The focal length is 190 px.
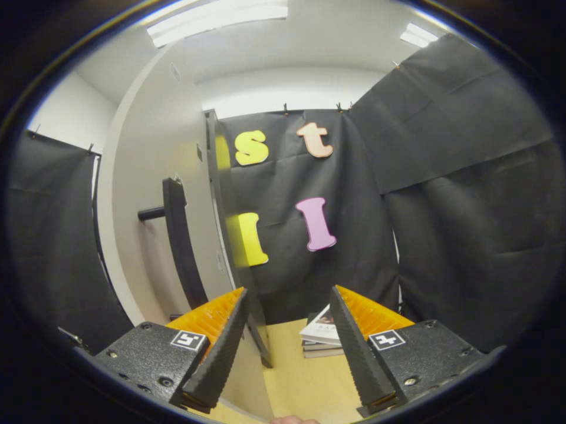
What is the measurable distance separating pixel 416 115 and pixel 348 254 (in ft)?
2.924

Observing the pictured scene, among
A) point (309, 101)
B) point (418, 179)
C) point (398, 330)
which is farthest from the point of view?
point (309, 101)

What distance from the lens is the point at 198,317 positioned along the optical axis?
0.094 metres

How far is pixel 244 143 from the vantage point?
1012mm

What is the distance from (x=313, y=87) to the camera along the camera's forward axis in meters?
1.236

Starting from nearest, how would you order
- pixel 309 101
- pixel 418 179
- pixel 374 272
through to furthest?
pixel 418 179, pixel 374 272, pixel 309 101

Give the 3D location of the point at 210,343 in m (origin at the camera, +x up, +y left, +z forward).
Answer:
(-0.075, 0.038, 0.068)

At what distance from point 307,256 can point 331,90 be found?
4.805 feet

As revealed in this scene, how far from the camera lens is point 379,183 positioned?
974 millimetres

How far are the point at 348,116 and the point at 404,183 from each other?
682 mm

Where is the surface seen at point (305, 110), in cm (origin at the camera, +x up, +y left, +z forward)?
(80.8, -14.9, 113.0)

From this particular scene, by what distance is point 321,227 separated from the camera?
0.925m

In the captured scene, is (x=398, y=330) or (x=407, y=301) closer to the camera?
(x=398, y=330)

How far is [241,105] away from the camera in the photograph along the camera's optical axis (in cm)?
115.7

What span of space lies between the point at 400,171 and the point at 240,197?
0.848 m

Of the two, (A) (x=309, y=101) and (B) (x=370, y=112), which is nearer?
(B) (x=370, y=112)

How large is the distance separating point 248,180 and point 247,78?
1.195 metres

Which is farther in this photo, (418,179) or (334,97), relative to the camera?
(334,97)

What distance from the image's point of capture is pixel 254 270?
0.892 m

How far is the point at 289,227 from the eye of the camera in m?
0.937

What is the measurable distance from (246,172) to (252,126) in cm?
37.5

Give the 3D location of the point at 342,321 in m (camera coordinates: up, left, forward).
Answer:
(-0.083, -0.040, 0.101)

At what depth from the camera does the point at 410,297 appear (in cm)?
79.5
